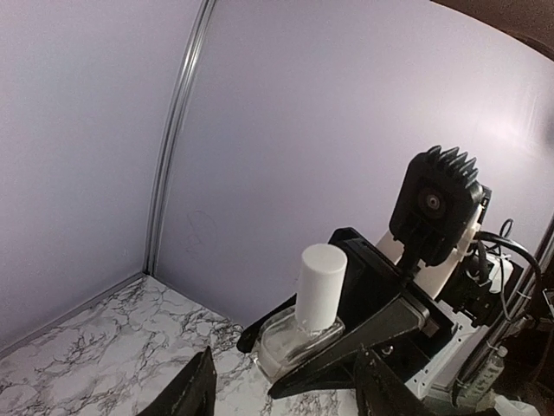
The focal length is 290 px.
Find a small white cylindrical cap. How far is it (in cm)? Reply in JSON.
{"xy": [324, 260], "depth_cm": 9.6}
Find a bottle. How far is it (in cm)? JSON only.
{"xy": [299, 331], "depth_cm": 10.8}
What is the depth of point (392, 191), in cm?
62.0
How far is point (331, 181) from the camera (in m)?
0.66
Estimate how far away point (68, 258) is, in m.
0.55
